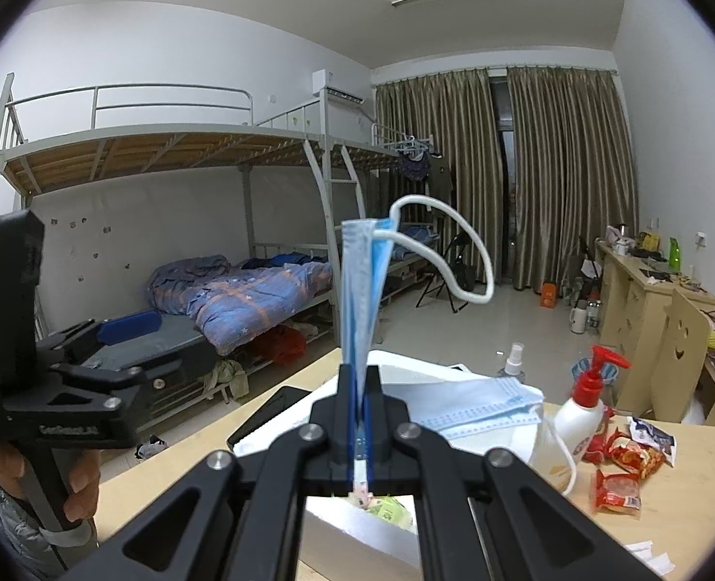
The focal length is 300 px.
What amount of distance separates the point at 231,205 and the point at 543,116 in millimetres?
3292

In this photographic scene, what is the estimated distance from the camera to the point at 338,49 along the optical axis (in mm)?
2796

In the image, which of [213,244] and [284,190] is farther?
[284,190]

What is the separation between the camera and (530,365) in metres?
1.674

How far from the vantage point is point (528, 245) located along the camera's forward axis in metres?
2.925

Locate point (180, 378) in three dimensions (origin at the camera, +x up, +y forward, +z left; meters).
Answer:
(-0.040, 0.114, 0.081)

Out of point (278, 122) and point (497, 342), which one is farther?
point (278, 122)

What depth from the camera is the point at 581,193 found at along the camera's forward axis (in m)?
2.386

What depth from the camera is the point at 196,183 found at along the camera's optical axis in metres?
1.981

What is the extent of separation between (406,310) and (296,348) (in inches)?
51.16

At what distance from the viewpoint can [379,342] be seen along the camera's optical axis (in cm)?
217.1

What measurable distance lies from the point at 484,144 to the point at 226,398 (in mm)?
3478

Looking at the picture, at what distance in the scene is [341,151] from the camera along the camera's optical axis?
6.213 feet

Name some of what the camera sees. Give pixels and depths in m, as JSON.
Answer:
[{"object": "blue face mask", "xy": [360, 295], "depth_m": 0.102}]

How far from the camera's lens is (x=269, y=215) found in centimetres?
259.4

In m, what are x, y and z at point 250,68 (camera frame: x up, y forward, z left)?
(2.077, 2.083, 0.994)

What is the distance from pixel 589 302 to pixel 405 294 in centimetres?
190.4

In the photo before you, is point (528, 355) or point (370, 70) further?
point (370, 70)
